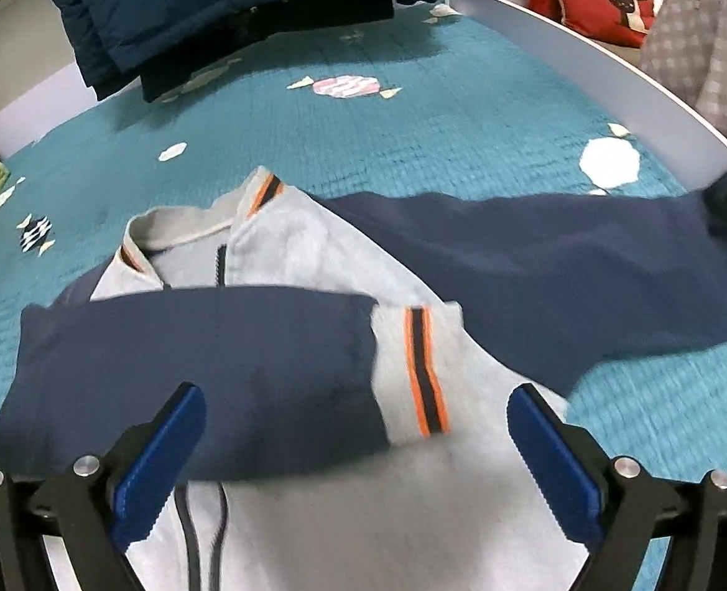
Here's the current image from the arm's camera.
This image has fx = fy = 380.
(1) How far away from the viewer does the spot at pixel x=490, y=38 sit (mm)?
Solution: 540
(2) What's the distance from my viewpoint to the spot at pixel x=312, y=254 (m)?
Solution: 0.293
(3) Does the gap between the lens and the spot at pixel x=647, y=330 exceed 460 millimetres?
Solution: no
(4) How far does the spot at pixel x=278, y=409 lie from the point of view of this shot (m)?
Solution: 0.218
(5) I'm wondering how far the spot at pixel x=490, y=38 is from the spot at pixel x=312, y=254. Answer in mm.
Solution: 560
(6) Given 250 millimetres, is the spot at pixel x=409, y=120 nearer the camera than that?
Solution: no
